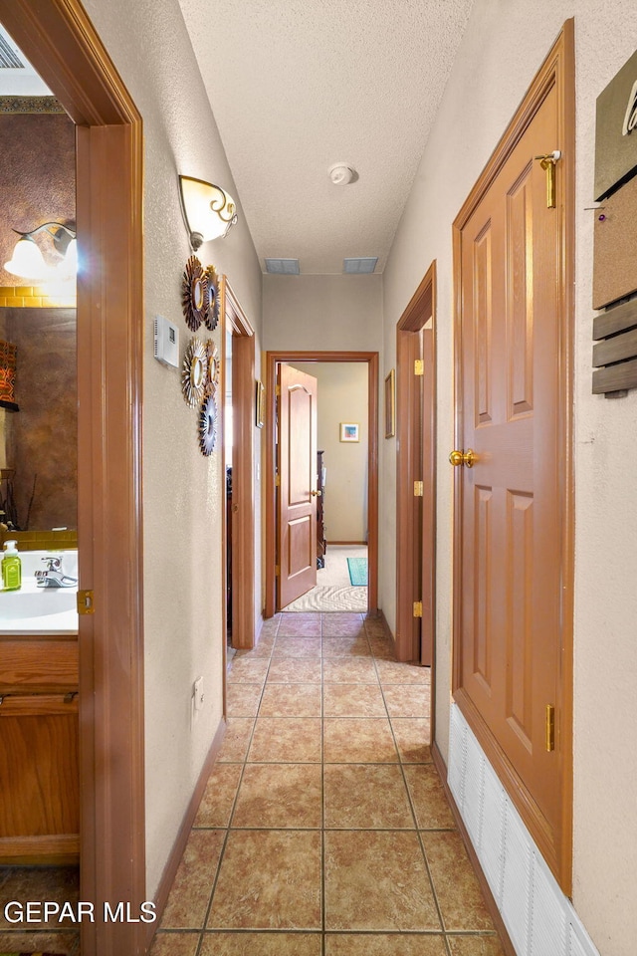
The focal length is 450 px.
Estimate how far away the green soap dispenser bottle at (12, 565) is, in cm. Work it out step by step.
Opposite edges: (10, 540), (11, 591)
Physical size ≈ 17.1 cm
Apparent size = sqrt((11 - 10)^2 + (591 - 540)^2) = 51 px
Depth = focal length * physical size / apparent size = 450 * 17.1 / 51 = 150.9 cm
